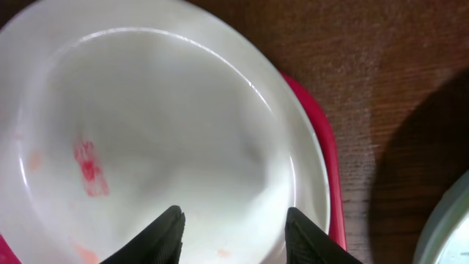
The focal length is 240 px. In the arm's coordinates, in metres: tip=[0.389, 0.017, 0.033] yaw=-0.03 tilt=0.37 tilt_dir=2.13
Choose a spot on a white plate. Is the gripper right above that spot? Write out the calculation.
White plate: pixel (146, 110)
Where the gripper would land: (243, 194)
Gap right in the picture ≈ -0.051 m
Gap up in the picture ≈ 0.041 m
Picture right, in the arm's axes = (cos(yaw), sin(yaw)) = (cos(-0.03), sin(-0.03)) = (1.000, -0.030)
Picture up, in the arm's axes = (-sin(yaw), cos(yaw)) = (0.030, 1.000)
Move = gap right × picture right + gap up × picture up = -0.051 × (1.000, -0.030) + 0.041 × (0.030, 1.000) = (-0.050, 0.043) m
New position = tip + move = (0.389, 0.017) + (-0.050, 0.043) = (0.339, 0.060) m
Length of the move = √((-0.050)² + 0.043²) = 0.066 m
Lined up (within 0.02 m)? 0.066 ≥ 0.02, so no
